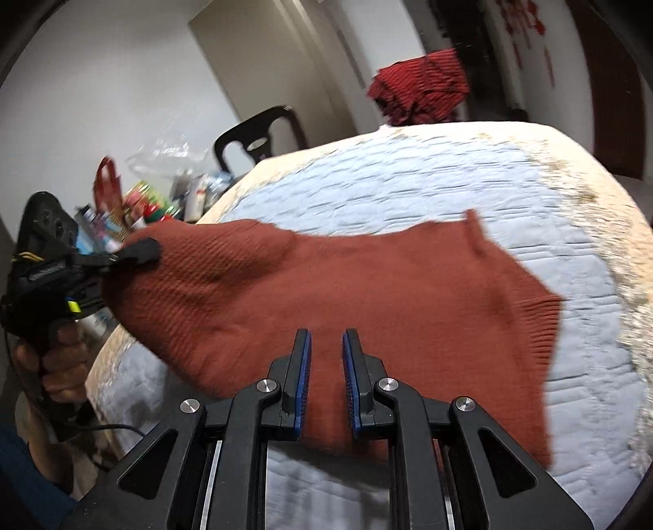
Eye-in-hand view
1. Which would the camera see as farther away: point (222,87) or point (114,198)?
a: point (222,87) b: point (114,198)
a
2. Between point (114,198) and point (412,274), what's the distance?
a: 164.7 centimeters b: 91.9 centimeters c: 295.3 centimeters d: 529.4 centimeters
b
3. How far is point (412,274) from where the picture was taken?
a: 28.3 centimeters b: 17.0 centimeters c: 10.2 centimeters d: 6.1 centimeters
b
